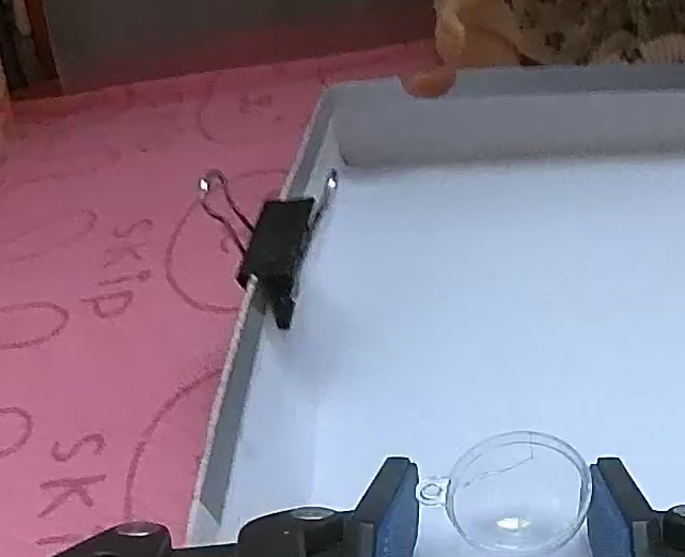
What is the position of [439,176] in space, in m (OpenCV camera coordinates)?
(0.034, -0.036, 0.282)

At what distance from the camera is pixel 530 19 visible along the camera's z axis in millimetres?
333

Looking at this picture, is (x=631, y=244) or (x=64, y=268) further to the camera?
(x=64, y=268)

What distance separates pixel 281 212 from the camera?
0.222 meters

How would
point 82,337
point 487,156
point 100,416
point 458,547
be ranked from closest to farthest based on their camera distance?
point 458,547
point 100,416
point 82,337
point 487,156

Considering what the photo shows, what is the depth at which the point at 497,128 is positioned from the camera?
0.280 meters

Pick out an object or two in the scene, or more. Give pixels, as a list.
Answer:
- clear half-ball [518, 507]

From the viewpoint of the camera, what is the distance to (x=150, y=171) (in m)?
0.328

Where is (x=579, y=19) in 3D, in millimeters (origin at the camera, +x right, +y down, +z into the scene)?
(102, -117, 332)

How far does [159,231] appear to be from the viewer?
0.954 feet

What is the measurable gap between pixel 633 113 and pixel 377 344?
5.11 inches

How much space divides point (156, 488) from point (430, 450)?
73 mm

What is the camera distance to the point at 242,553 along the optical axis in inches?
3.61

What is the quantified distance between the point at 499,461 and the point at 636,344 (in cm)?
5.6

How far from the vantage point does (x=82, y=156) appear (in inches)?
13.79

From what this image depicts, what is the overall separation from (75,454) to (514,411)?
0.404ft

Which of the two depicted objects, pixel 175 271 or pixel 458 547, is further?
pixel 175 271

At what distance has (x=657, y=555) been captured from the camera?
0.314ft
